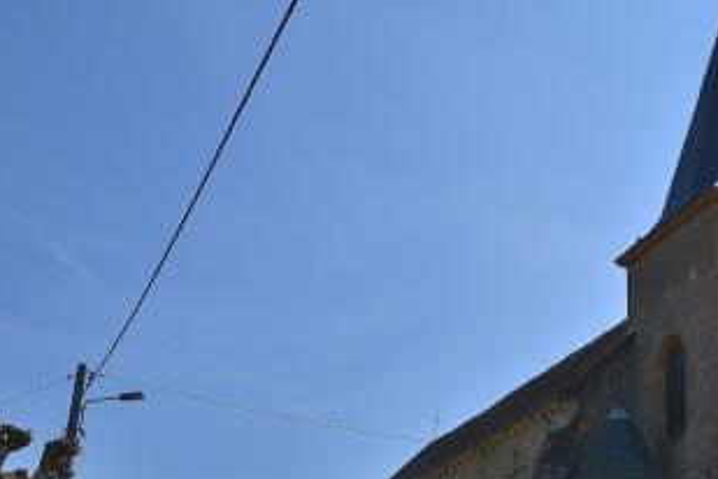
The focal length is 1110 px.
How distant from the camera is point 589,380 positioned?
2582 centimetres

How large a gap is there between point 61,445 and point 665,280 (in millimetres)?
19728

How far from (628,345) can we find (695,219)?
3522 mm

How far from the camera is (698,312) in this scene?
74.7ft

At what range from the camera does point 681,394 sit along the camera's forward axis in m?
23.1

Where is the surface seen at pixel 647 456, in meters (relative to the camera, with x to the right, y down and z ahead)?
(6.09, 4.60, 22.72)

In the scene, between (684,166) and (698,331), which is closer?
(698,331)

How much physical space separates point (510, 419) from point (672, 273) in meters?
6.61

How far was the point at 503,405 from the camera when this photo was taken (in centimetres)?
3491

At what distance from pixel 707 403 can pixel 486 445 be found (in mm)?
8997

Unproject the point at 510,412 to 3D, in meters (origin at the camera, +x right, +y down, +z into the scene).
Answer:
(4.21, 4.83, 30.37)

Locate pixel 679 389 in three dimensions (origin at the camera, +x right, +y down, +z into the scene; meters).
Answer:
(6.96, 3.25, 23.33)

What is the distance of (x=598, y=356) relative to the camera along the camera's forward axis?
26.0m

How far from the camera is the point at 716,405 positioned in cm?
2114

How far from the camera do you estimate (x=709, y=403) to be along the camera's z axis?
21413 mm

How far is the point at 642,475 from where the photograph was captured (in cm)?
2175

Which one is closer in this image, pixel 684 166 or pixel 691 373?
pixel 691 373

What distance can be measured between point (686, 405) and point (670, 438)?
98 cm

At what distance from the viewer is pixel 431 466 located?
34.1 metres

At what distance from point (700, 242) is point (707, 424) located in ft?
13.8
